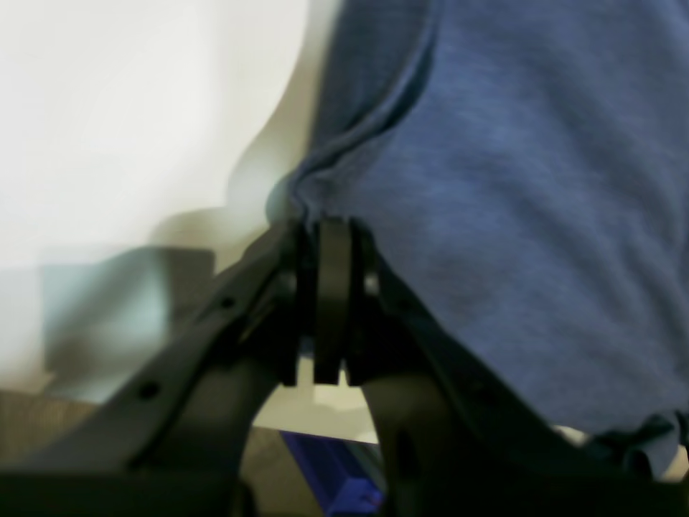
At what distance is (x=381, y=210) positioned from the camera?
0.452ft

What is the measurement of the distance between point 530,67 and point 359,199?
3.22 inches

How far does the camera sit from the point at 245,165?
0.127 meters

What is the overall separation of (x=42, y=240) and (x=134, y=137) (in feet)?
0.127

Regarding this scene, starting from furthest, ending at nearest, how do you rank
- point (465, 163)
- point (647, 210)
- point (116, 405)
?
1. point (647, 210)
2. point (465, 163)
3. point (116, 405)

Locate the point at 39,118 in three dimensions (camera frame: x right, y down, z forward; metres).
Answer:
(-0.079, -0.036, 0.097)

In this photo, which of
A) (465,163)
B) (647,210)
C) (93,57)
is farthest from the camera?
(647,210)

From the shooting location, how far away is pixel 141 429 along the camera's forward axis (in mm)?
53

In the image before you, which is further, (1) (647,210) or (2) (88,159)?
(1) (647,210)

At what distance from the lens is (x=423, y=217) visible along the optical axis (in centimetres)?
14.4

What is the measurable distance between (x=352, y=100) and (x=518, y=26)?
2.70 inches

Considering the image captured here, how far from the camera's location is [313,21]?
4.88 inches

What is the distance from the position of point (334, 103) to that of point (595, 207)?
0.133 meters

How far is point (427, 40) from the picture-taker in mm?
127

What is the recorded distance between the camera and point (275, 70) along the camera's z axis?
4.83 inches

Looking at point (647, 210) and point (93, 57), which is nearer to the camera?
point (93, 57)

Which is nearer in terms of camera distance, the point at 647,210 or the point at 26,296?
the point at 26,296

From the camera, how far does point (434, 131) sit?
13.8cm

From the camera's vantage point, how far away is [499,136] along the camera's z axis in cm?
14.7

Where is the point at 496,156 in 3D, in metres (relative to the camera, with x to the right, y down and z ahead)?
(0.056, -0.038, 0.148)

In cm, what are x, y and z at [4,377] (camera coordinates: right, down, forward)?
(-10.0, 3.5, 10.9)

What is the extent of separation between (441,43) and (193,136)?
85mm

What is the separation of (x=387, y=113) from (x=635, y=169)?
0.137m
